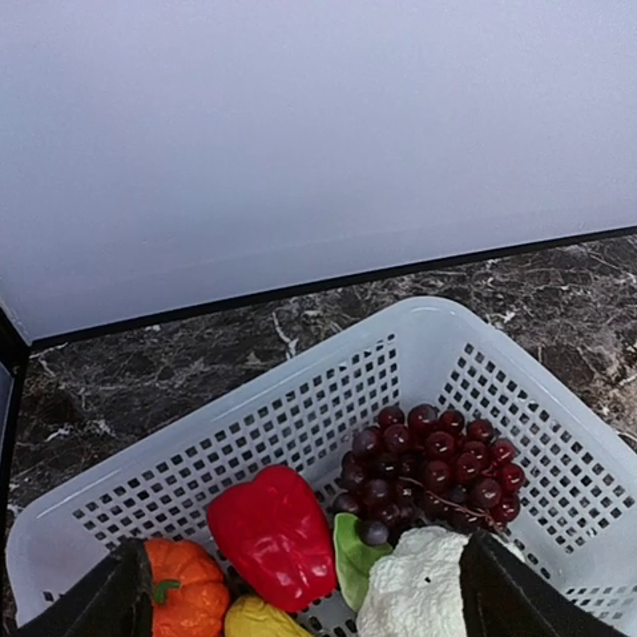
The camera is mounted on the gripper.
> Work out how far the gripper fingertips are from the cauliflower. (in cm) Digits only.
17.0
